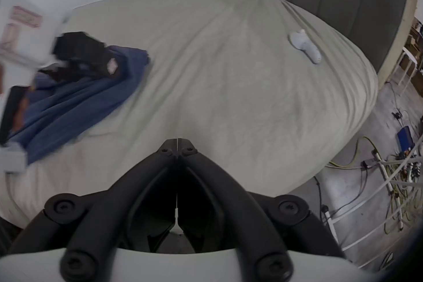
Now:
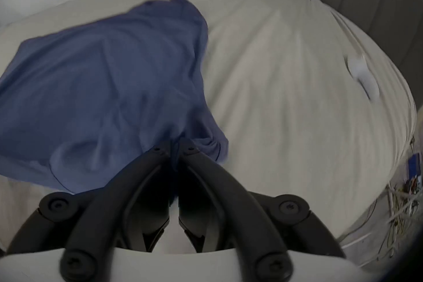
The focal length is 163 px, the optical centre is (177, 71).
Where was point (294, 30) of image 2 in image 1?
[242, 18]
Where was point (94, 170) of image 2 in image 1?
[101, 103]
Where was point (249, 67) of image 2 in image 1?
[202, 44]
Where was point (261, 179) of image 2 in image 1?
[207, 103]
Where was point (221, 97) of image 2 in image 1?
[181, 61]
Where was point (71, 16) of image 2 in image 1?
[68, 24]
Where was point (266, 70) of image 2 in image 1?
[214, 45]
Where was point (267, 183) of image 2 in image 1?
[212, 105]
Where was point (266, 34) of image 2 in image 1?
[218, 23]
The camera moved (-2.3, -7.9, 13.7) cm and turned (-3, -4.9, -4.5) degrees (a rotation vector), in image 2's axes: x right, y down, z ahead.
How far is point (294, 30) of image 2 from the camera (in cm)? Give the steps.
Same point in image 1: (242, 18)
Lens distortion: too large to triangulate
Estimated depth ≈ 35.3 cm
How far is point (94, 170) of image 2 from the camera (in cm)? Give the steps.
Same point in image 1: (101, 103)
Lens distortion: too large to triangulate
Estimated depth ≈ 14.8 cm
